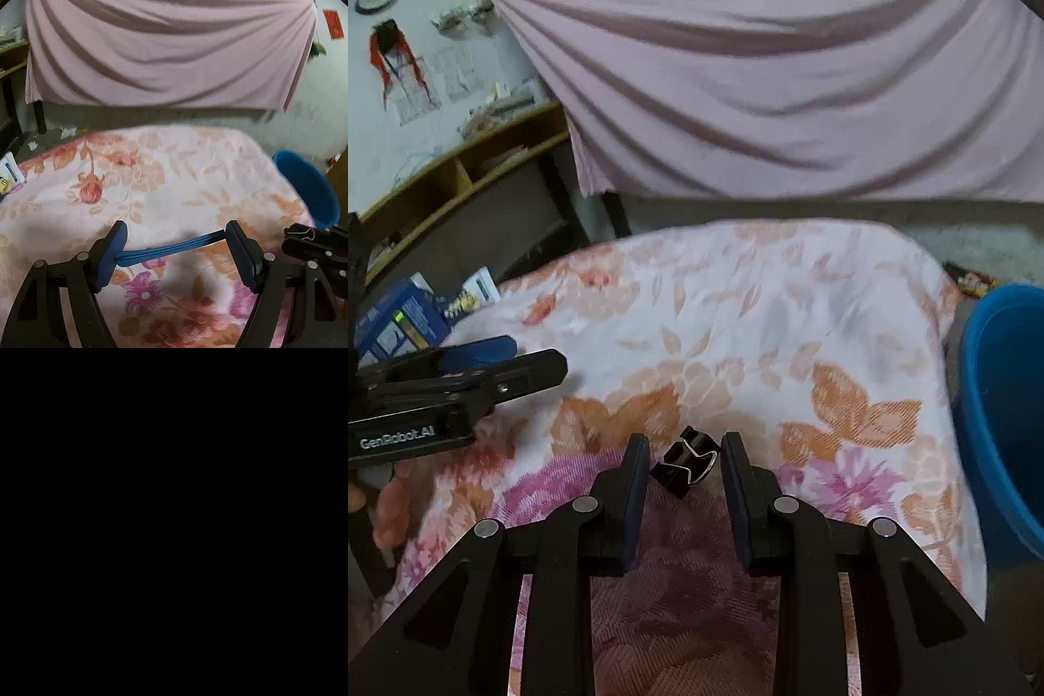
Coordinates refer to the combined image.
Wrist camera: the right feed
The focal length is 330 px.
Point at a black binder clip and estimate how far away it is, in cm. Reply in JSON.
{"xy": [690, 462], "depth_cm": 11.7}
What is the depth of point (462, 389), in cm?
11.1
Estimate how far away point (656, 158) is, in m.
0.901
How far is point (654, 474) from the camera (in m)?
0.118
